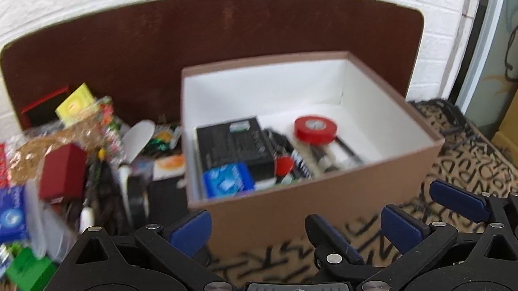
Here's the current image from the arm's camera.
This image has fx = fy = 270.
**Question:** How far is it from the red tape roll at column 311, row 129 over to the blue packet at column 227, row 180, in centimetres? Use a full sentence.
**Answer:** The real-world distance between the red tape roll at column 311, row 129 and the blue packet at column 227, row 180 is approximately 17.4 centimeters.

**Question:** Please check if the red tape roll at column 311, row 129's width goes beyond 4 centimeters.
**Answer:** yes

**Question:** Please tell me the depth of the red tape roll at column 311, row 129 as seen from the camera. Give it in centimetres. Use a full sentence.
**Answer:** The red tape roll at column 311, row 129 has a depth from the camera of 43.6 centimeters.

